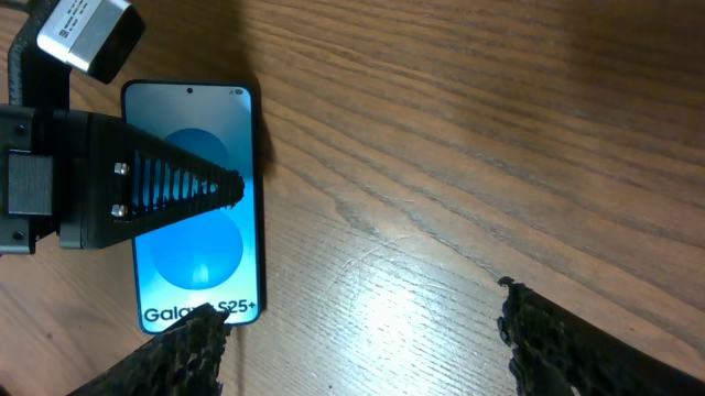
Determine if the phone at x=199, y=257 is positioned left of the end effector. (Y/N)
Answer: Y
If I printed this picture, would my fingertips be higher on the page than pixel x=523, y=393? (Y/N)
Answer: Y.
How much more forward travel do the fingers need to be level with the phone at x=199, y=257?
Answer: Approx. 119 mm.
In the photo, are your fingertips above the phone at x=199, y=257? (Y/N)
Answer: N.
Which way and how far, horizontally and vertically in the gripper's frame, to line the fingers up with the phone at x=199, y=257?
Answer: Left: 96 mm; down: 60 mm.
